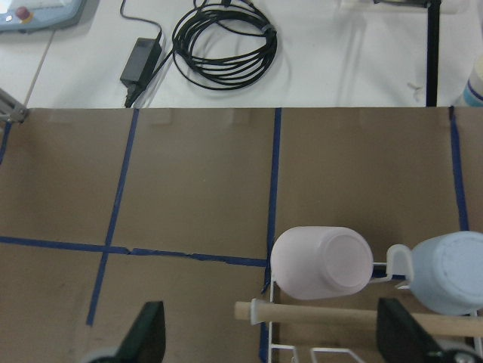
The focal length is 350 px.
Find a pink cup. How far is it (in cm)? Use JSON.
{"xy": [324, 261], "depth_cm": 29.8}
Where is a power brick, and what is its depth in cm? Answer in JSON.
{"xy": [139, 72], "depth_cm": 67.6}
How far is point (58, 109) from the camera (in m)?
0.617
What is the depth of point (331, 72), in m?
0.634
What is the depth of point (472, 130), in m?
0.472
